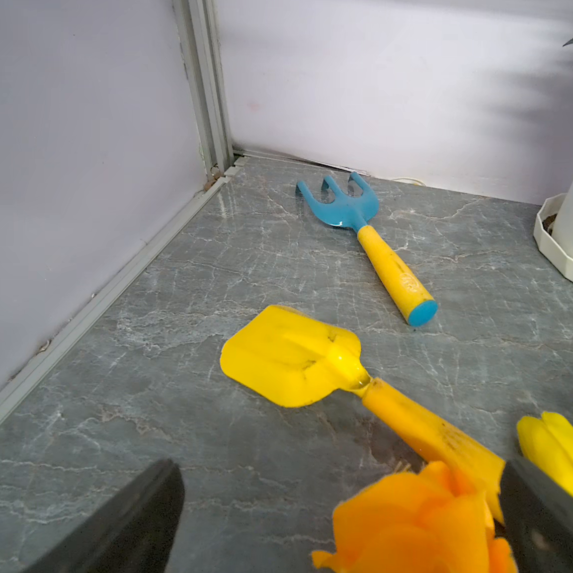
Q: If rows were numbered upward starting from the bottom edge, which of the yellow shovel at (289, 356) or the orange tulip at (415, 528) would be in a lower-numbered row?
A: the orange tulip
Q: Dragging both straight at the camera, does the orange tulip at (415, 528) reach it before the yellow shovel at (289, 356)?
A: yes
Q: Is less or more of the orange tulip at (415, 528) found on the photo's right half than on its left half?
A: more
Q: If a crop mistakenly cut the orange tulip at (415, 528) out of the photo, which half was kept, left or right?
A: left
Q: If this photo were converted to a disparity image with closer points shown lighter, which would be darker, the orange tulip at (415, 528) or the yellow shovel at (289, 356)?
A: the yellow shovel
